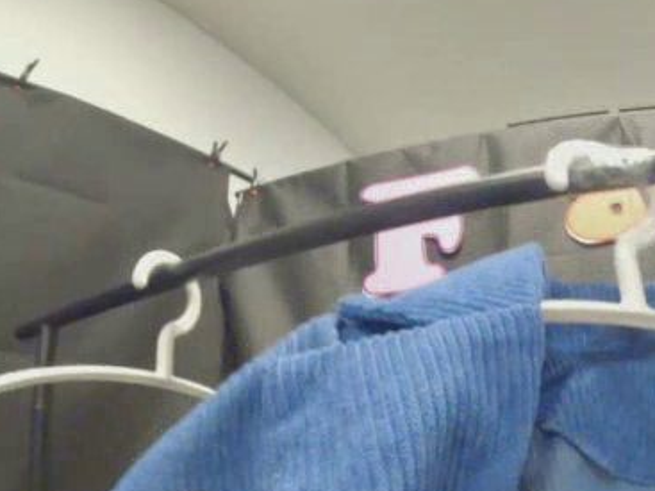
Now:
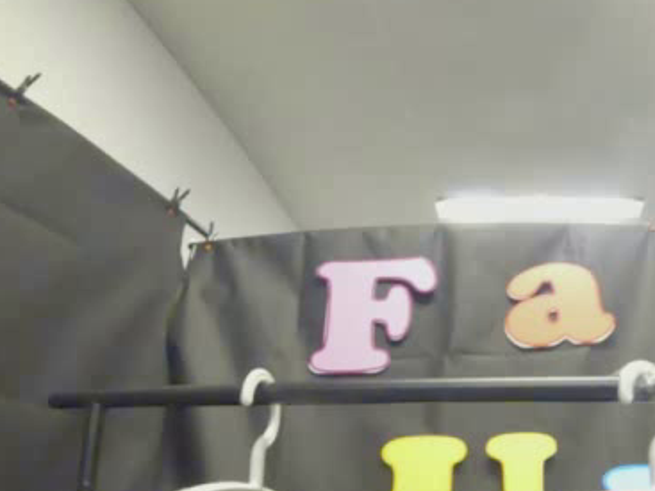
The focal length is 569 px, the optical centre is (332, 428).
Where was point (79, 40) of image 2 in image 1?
[84, 26]
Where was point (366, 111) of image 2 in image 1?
[409, 44]
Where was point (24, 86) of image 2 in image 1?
[25, 73]
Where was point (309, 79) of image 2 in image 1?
[341, 22]
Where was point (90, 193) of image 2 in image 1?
[116, 157]
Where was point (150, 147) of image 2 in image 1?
[183, 109]
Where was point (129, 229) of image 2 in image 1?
[165, 185]
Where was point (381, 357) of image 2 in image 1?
[435, 272]
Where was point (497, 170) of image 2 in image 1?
[559, 85]
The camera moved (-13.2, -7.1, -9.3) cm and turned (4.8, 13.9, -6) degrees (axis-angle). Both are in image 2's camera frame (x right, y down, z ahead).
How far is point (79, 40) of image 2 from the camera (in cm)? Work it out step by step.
Same point in image 1: (84, 26)
Lens distortion: too large to triangulate
Estimated depth ~ 134.4 cm
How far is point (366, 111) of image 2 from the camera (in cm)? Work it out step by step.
Same point in image 1: (409, 44)
Lens distortion: too large to triangulate
Estimated depth ~ 225.9 cm
